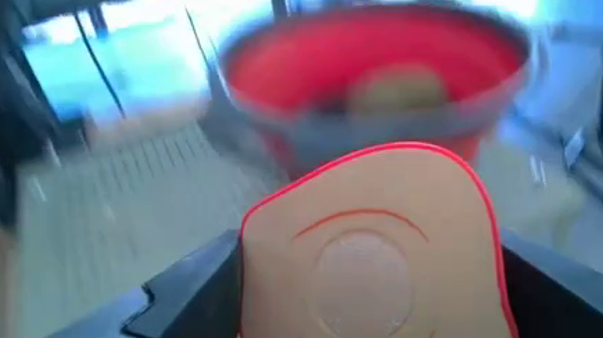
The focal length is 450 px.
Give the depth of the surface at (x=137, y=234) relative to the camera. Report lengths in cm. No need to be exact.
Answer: Around 28 centimetres.
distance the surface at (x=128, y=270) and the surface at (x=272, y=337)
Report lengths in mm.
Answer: Just about 191 millimetres.
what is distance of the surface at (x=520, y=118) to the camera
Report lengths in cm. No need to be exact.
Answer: 199 centimetres from the camera.
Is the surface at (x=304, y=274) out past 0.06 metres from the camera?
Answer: Yes.
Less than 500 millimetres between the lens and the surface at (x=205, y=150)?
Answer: Yes.
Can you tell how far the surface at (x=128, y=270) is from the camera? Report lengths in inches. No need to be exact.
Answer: 10 inches or so.
